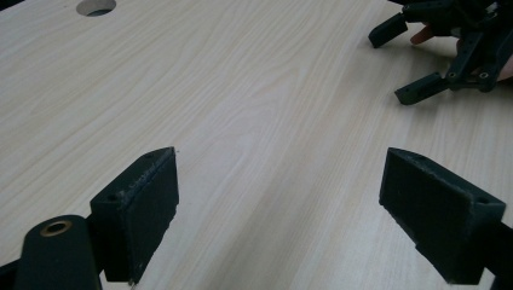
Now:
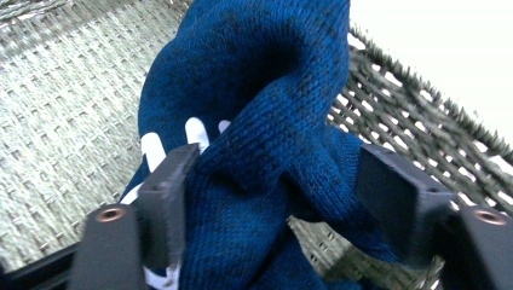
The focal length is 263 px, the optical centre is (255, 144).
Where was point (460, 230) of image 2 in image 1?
on the gripper
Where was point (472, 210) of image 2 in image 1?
out of view
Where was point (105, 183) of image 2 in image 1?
out of view
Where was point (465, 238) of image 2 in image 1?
on the gripper
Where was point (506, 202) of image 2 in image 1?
out of view
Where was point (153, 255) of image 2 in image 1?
on the gripper
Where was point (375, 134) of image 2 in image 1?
out of view
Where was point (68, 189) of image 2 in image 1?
out of view
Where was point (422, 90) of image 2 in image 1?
out of view
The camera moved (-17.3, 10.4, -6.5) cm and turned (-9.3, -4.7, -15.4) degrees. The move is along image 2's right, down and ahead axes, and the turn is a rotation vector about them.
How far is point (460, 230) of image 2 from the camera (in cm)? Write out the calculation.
In image 1: it moves with the camera, so can't triangulate
Estimated depth ≈ 5.9 cm
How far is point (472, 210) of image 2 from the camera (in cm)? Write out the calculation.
In image 1: out of view, so can't triangulate
Estimated depth ≈ 6.2 cm
